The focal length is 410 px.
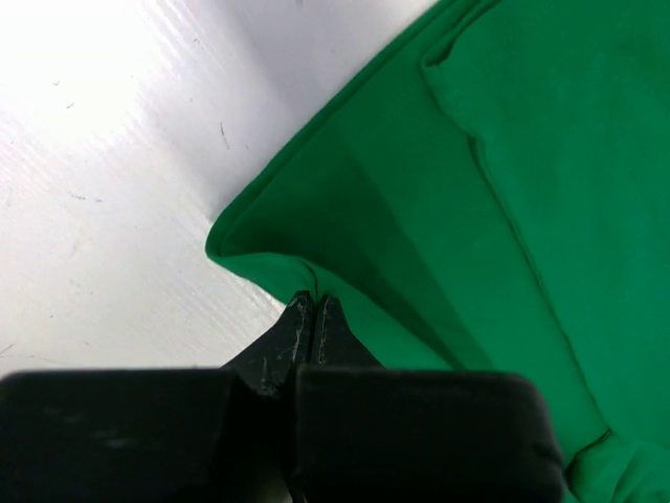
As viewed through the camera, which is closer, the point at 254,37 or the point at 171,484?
the point at 171,484

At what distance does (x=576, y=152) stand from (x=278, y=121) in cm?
13.7

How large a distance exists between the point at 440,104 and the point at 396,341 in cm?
13.8

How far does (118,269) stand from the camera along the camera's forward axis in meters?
0.20

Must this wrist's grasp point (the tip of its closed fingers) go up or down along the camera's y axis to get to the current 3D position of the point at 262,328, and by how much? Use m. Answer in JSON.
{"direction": "down", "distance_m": 0.025}

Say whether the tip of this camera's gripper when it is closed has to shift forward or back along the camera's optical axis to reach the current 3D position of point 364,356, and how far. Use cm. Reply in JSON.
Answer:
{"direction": "back", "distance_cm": 6.0}

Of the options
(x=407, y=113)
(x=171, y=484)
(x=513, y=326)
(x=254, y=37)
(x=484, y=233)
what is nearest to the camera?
(x=171, y=484)

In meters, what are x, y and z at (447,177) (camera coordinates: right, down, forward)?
(0.051, -0.036, 0.188)

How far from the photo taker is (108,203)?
6.98 inches

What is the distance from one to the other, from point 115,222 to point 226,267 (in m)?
0.05

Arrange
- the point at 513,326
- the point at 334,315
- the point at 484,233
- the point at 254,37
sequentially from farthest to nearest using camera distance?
the point at 513,326 > the point at 484,233 > the point at 254,37 > the point at 334,315

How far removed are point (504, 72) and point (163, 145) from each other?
0.456 ft

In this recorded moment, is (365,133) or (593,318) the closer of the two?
(365,133)

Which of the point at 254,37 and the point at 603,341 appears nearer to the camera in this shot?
the point at 254,37

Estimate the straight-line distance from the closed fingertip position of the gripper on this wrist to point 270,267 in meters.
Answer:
0.06

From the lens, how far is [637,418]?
33.9cm

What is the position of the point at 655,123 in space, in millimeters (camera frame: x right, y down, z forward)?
(146, -60, 185)

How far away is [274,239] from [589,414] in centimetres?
30.7

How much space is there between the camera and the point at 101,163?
0.17m

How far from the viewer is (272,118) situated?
0.540 ft

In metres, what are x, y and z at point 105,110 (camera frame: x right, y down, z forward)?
(-0.087, -0.055, 0.155)

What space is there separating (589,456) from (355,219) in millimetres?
351

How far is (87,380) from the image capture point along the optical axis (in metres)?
0.03

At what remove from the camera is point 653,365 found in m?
0.30

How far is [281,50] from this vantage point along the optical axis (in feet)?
0.49

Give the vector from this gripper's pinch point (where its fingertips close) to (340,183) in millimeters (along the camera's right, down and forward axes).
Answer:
(9, -48, 34)

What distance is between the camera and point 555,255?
22.3 centimetres
